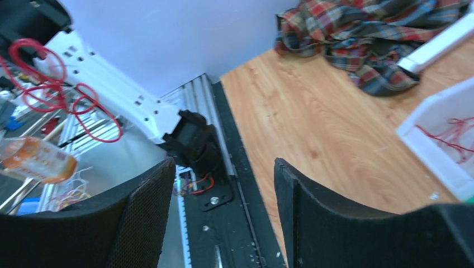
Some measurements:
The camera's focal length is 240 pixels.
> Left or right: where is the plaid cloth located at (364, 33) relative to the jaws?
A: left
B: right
B
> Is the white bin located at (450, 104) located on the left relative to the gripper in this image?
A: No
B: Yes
A
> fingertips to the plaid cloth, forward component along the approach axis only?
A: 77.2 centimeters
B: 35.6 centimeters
B
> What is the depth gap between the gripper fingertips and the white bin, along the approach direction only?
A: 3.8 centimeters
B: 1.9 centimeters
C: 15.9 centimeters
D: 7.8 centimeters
C
